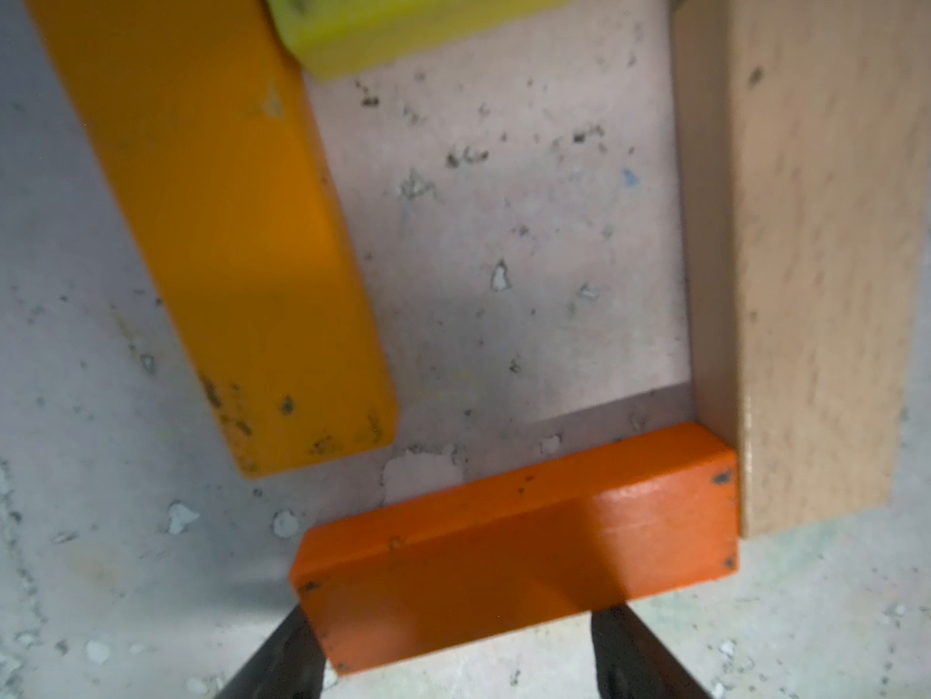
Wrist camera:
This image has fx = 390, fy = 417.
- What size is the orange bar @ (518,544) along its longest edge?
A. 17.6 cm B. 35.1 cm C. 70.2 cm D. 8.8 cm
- D. 8.8 cm
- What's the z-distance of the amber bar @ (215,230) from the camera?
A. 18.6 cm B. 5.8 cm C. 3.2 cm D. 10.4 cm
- B. 5.8 cm
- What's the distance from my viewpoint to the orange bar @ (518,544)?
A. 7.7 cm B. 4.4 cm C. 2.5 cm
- A. 7.7 cm
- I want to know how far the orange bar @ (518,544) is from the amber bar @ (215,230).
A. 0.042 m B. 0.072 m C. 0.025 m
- B. 0.072 m
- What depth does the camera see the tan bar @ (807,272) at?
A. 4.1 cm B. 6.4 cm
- B. 6.4 cm
